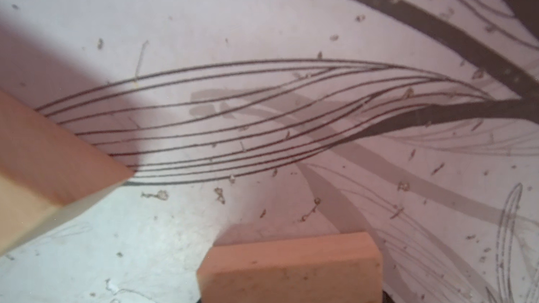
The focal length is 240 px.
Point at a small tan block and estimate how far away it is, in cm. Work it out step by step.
Location: (289, 290)
Opposite edges: (201, 298), (381, 281)
Apparent size = √((381 − 201)² + (298 − 281)²) = 181 px
True size ≈ 5.9 cm
Depth = focal length × true size ÷ apparent size = 240 × 5.9 ÷ 181 = 7.8 cm
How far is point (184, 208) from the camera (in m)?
0.088
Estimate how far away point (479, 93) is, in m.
0.080
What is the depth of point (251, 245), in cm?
8.9
